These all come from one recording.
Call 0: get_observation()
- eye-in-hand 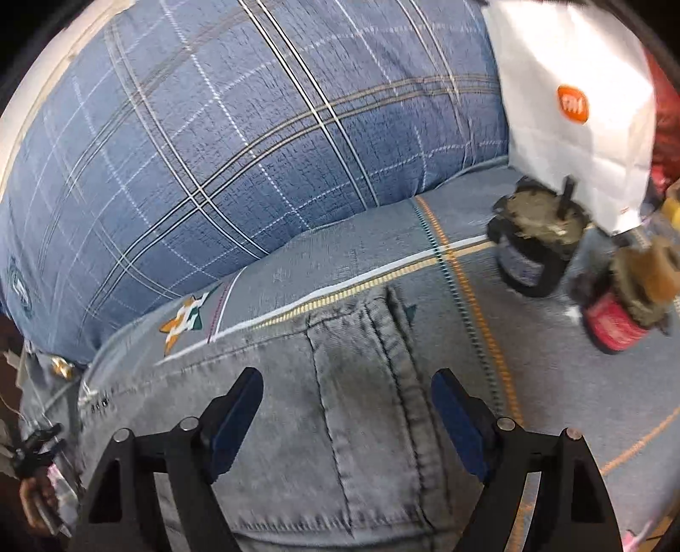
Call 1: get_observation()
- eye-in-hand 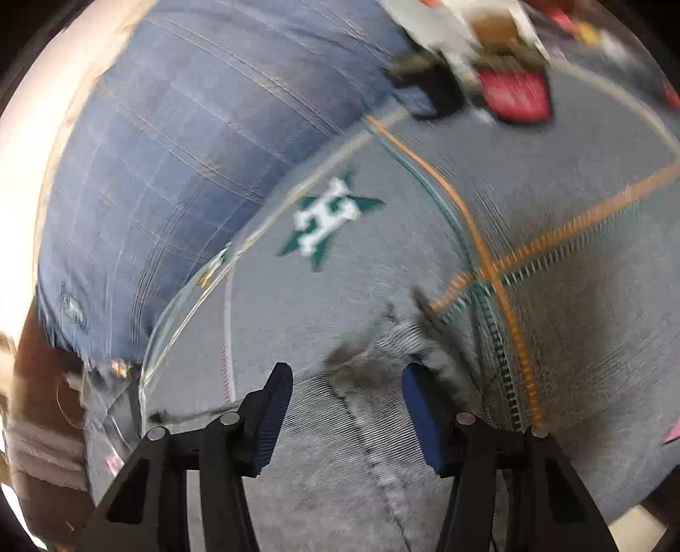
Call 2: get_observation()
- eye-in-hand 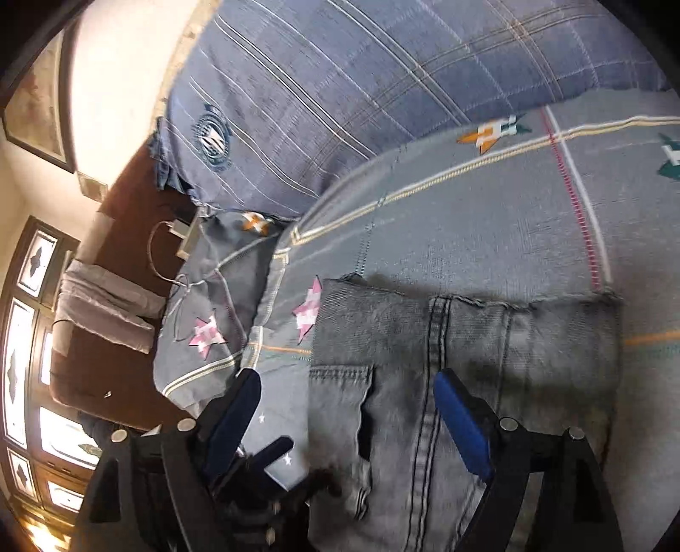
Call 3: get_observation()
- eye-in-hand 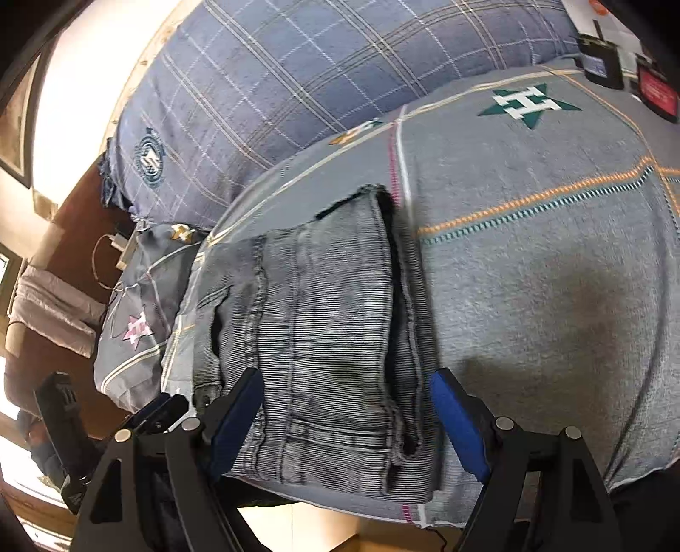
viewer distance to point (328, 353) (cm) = 15.9
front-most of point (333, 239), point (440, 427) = point (440, 427)
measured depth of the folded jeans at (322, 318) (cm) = 16.8
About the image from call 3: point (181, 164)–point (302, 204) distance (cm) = 40.7
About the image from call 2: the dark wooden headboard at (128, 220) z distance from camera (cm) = 55.3
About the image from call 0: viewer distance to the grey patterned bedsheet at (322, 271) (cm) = 24.0
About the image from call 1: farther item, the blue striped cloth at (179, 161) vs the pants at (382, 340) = blue striped cloth
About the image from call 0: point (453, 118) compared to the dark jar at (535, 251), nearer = dark jar at (535, 251)
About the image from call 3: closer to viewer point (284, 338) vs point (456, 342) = point (456, 342)
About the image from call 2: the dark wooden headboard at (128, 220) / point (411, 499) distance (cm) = 87.8
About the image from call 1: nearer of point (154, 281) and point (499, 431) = point (499, 431)
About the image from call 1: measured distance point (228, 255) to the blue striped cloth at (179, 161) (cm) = 19.2
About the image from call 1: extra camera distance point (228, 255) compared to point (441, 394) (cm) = 22.5
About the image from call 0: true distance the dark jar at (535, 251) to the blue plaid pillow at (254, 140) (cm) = 25.6
